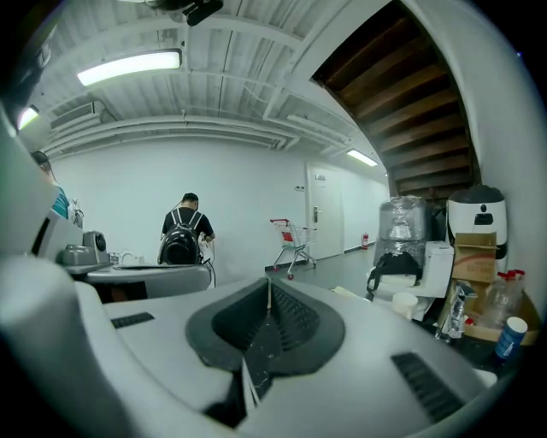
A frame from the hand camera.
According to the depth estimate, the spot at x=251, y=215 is 2.07 meters from the camera.
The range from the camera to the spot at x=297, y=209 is 2.41 meters.
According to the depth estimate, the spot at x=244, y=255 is 1.99 meters from the camera.
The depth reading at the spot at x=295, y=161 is 2.43 meters.
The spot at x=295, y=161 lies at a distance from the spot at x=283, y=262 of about 1.95 meters.
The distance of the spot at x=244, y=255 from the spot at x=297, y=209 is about 1.27 meters.
